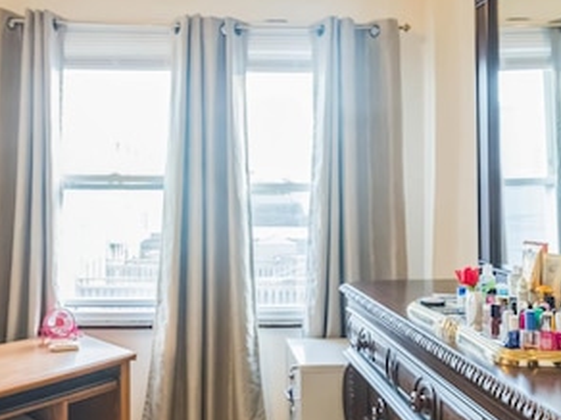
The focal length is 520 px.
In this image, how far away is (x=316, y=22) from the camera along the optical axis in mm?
2542

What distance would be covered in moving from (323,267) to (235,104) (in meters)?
0.87

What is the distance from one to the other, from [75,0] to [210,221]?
1.26 meters

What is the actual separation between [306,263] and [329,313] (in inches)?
10.2

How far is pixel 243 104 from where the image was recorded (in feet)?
8.02

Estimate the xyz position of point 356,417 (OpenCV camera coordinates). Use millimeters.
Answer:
(267, 757, 1946)

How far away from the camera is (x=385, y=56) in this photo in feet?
8.29

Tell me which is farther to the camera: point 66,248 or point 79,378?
point 66,248

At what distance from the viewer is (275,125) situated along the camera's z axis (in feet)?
8.57

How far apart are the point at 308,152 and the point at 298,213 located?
0.31 meters

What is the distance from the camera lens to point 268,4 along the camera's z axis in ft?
8.31

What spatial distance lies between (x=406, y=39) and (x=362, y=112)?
1.47 feet

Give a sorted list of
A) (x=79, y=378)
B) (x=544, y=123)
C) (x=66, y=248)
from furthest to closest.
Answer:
(x=66, y=248) > (x=79, y=378) > (x=544, y=123)

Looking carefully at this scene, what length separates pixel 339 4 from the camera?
2.58 m

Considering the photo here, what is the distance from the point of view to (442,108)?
243 centimetres

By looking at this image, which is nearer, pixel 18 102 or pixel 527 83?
pixel 527 83

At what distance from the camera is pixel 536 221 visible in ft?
5.28

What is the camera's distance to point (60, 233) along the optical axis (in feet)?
7.83

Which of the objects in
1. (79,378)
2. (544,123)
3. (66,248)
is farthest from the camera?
(66,248)

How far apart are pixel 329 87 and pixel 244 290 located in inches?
40.9

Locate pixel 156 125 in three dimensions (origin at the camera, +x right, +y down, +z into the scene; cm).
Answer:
(-62, -42, 253)

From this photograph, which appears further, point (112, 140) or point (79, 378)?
point (112, 140)

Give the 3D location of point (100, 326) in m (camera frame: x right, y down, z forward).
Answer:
(-0.89, 0.58, 2.49)
